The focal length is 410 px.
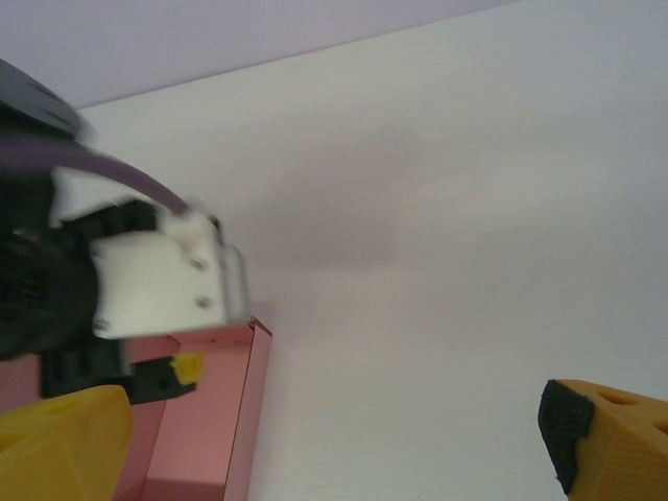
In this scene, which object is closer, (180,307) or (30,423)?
(30,423)

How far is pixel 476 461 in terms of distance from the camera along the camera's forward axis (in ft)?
0.878

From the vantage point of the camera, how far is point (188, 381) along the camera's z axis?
0.237 metres

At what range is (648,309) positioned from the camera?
11.00 inches

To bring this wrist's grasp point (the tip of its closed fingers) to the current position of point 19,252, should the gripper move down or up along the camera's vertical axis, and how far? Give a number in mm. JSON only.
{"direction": "up", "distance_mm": 35}

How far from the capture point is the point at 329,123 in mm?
479

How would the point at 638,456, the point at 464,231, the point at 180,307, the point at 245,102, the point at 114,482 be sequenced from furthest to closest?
the point at 245,102 → the point at 464,231 → the point at 180,307 → the point at 114,482 → the point at 638,456

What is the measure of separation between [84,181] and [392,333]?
1.686 feet

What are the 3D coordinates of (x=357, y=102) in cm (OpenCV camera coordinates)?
(2.5, -17.4, 48.1)

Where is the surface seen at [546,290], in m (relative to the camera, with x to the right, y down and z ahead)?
(0.160, 0.031, 0.308)

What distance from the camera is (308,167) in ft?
1.486

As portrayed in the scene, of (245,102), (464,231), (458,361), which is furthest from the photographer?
(245,102)

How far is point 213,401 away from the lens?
1.145ft

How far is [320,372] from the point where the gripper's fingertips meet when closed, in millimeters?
248

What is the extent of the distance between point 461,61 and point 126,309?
437mm

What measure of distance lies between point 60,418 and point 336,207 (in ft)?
1.149

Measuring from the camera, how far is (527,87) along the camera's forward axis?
1.348 feet

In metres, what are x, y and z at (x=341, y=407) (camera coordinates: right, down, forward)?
(0.004, 0.121, 0.313)

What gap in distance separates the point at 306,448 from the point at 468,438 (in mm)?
118

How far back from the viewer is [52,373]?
0.179m

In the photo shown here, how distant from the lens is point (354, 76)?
507 millimetres

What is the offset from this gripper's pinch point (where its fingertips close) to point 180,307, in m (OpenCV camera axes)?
(-0.070, -0.010, 0.087)

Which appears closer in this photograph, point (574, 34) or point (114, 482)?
point (114, 482)

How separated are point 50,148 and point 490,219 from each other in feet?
1.045

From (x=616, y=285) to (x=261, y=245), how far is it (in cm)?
30.9

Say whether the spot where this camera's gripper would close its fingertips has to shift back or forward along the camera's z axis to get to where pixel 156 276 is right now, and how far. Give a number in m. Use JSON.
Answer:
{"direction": "forward", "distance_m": 0.089}

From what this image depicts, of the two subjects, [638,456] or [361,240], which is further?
[361,240]
